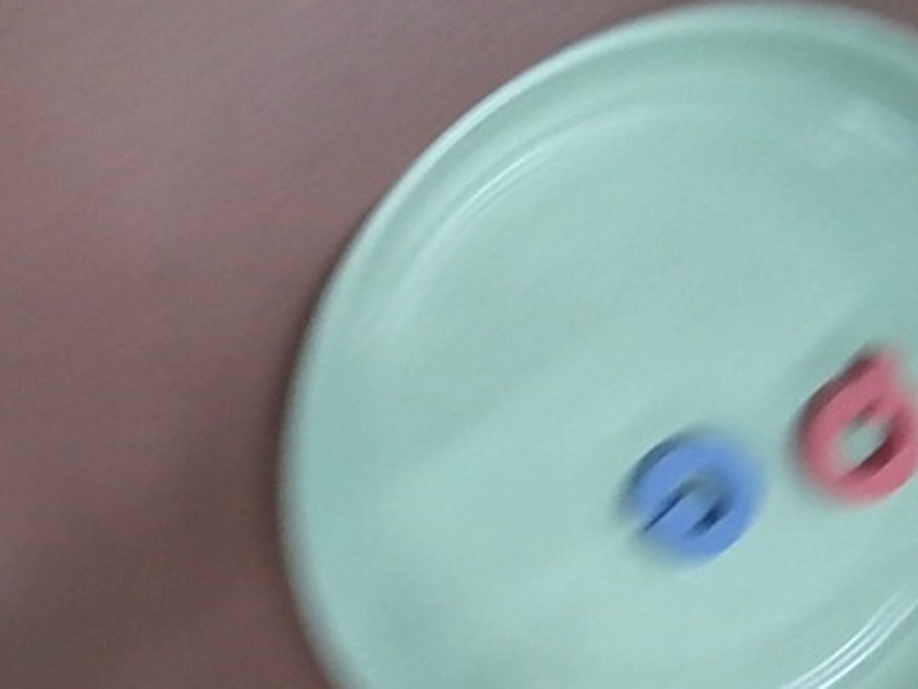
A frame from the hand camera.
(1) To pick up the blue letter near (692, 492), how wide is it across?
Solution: Approximately 0.033 m.
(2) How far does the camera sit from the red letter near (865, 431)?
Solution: Depth: 0.261 m.
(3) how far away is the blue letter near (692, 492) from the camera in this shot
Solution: The depth is 0.258 m.
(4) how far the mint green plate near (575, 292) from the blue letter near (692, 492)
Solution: My estimate is 0.059 m.
